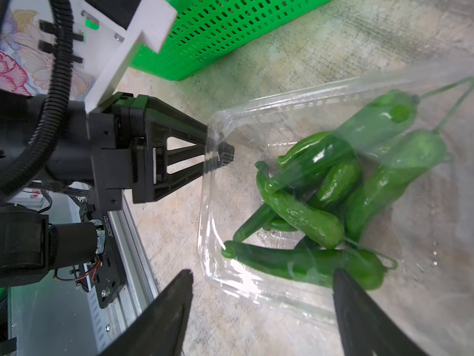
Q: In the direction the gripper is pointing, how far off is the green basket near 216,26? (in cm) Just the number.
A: 18.5
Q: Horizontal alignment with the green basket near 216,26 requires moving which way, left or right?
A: left
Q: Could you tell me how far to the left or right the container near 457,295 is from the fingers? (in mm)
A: right by 123
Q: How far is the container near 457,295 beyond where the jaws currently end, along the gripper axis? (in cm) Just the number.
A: 1.8
